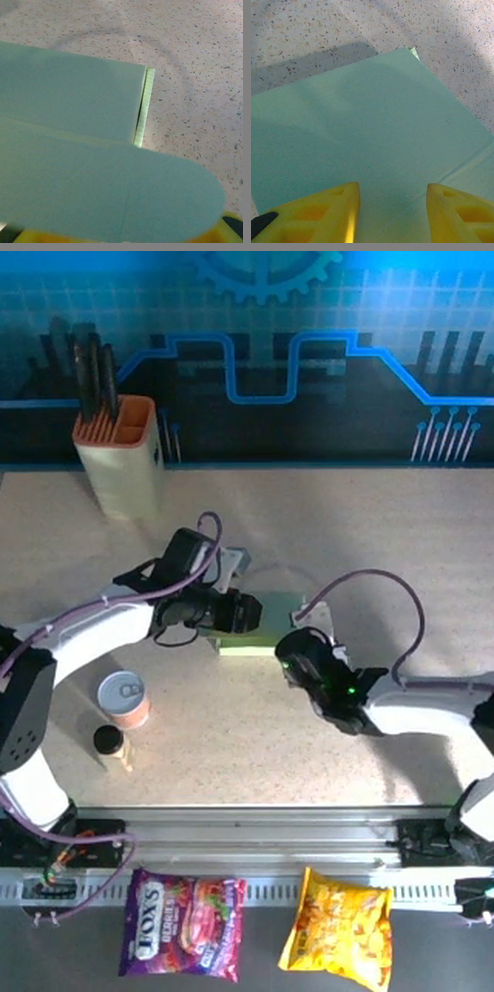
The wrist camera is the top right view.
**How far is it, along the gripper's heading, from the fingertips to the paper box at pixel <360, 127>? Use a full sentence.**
The paper box at pixel <360, 127> lies ahead of the gripper tips, along the gripper axis, by 1.6 inches.

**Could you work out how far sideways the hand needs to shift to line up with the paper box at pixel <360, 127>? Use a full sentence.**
In the left-right direction, the paper box at pixel <360, 127> is displaced from the claw by 0.8 inches left.

